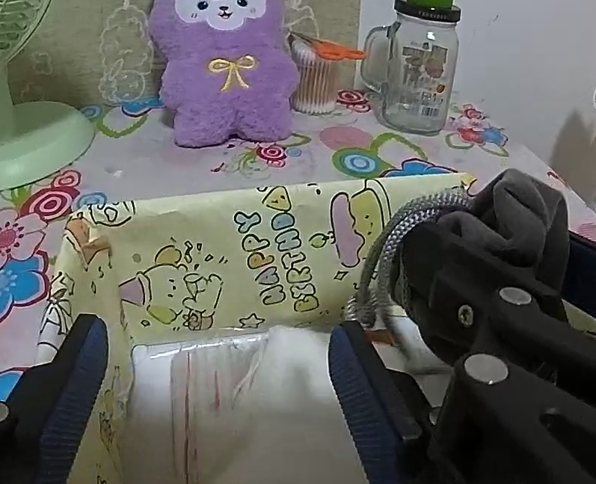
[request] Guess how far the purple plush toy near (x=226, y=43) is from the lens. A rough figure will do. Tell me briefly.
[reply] 0.40 m, roughly.
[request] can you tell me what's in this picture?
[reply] a gripper, with a dark grey drawstring pouch by its right side, is over an open box lined with yellow cartoon paper with whitish cloth-like stuff inside, on a table with a flowery cover, with a plush toy, a glass jar mug, cotton swabs and part of a green fan behind it.
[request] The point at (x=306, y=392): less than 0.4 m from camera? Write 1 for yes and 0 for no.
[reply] 1
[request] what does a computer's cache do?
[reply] it keeps often-used data close by so the computer can get to it faster.
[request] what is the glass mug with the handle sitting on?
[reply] it's on the table with the colourful flower-patterned cover.
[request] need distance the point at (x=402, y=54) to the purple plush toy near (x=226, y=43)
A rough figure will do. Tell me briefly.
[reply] Around 0.18 m, point to point.
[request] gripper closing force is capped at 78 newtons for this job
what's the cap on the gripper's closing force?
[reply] 78 newtons
